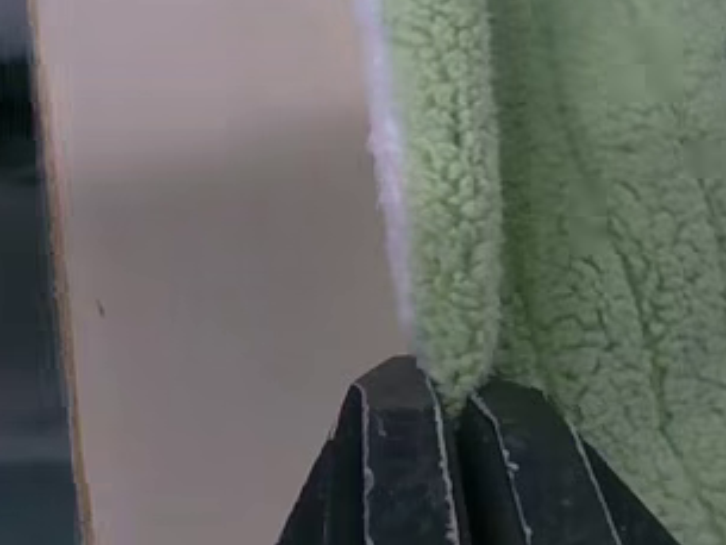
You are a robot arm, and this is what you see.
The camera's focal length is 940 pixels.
Work out how far point (108, 236) is from the camera's viewpoint. (in m) Just the number.
0.142

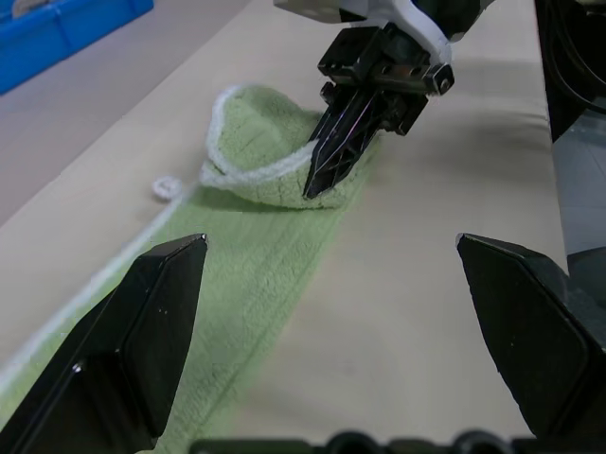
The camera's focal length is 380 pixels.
Work out how far point (559, 374) is from the camera's viewpoint. (in m) Just the number.
0.064

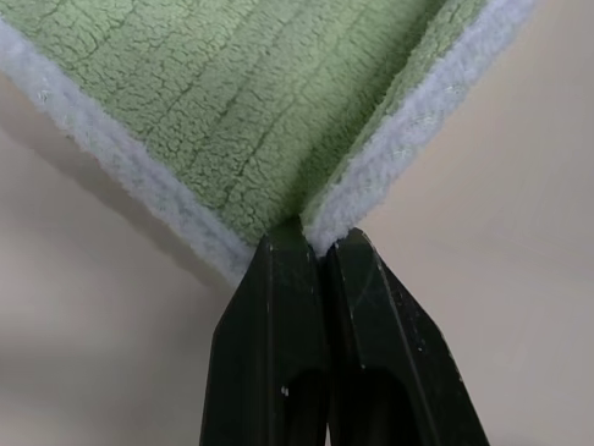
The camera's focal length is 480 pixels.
Work out how far point (126, 29) is from the camera's viewpoint. (in m) Just the number.
0.097

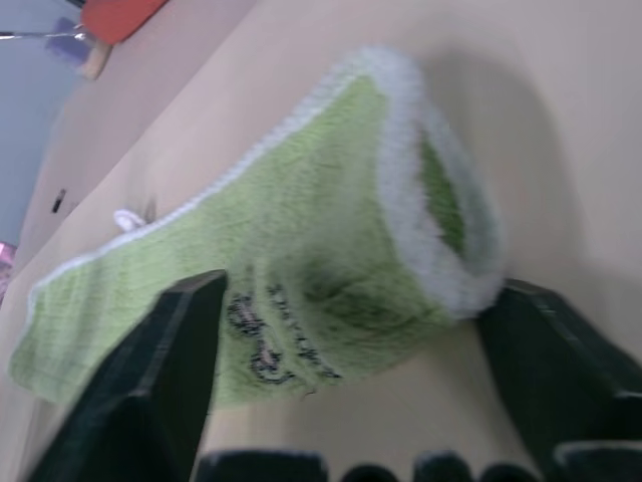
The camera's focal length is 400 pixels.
Work out how far point (287, 307) is from the camera's viewpoint. (in m) Just the number.
0.101

